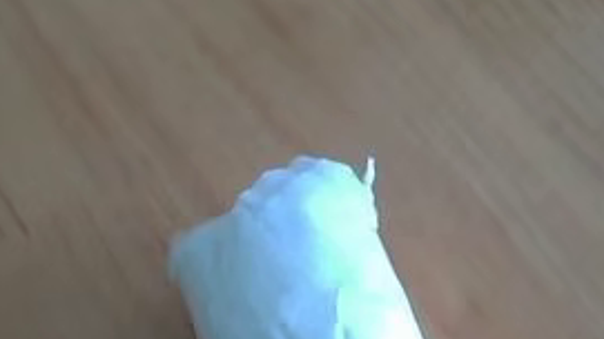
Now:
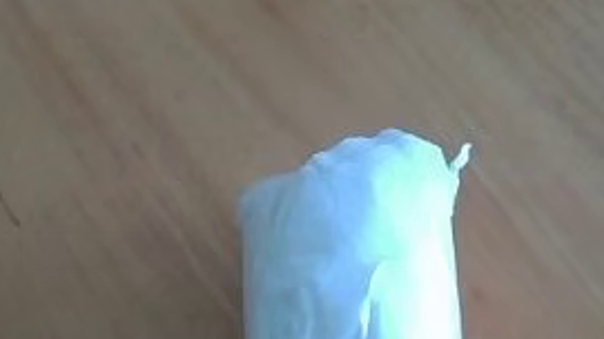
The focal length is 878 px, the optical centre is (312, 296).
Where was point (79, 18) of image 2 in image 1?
[89, 34]
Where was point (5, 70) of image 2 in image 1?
[16, 83]
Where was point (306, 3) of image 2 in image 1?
[311, 23]
